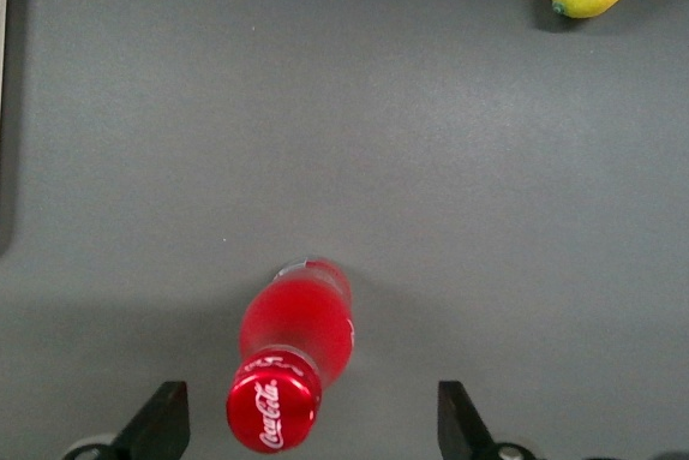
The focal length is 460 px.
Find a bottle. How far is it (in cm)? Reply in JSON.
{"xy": [298, 332], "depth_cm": 16.2}
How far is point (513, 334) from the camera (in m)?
0.32
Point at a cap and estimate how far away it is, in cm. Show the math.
Location: (274, 400)
Opposite edges: (256, 451), (290, 350)
Apparent span = √((290 − 256)² + (451 − 350)²) = 107 px
Physical span ≈ 2.9 cm
Depth = focal length × physical span / apparent span = 460 × 2.9 / 107 = 12.5 cm
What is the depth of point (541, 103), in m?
0.32
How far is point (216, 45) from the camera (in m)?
0.31
